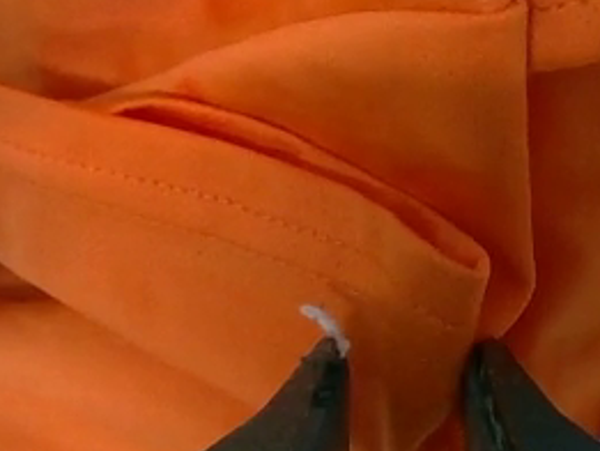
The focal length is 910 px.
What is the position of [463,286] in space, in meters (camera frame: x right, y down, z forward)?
(0.024, 0.009, 0.132)

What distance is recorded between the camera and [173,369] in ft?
0.61

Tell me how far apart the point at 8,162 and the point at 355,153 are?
0.07 metres

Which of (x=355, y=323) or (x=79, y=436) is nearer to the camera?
(x=355, y=323)

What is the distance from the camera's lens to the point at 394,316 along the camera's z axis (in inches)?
5.43

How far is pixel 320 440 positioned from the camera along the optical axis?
0.359ft

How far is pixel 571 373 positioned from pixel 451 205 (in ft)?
0.13

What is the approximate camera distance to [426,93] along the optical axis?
13.1 centimetres

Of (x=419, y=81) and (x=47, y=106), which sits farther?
(x=47, y=106)

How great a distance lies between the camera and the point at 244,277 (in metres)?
0.15

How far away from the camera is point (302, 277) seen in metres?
0.14

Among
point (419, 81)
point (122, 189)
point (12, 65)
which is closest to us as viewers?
point (419, 81)

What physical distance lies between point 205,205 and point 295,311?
0.02 metres

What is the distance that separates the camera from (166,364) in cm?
18.8

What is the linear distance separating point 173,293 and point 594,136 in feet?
0.25

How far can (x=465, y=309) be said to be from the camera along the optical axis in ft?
0.44

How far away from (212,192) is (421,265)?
0.04 metres

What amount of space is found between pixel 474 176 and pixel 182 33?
0.06m

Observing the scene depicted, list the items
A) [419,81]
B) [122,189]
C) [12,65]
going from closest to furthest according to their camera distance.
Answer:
[419,81]
[122,189]
[12,65]

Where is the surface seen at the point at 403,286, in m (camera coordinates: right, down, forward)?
(0.016, 0.009, 0.136)

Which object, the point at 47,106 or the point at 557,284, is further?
the point at 47,106

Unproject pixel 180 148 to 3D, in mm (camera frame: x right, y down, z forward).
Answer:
(-20, -13, 158)

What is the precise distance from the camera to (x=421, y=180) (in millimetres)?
140
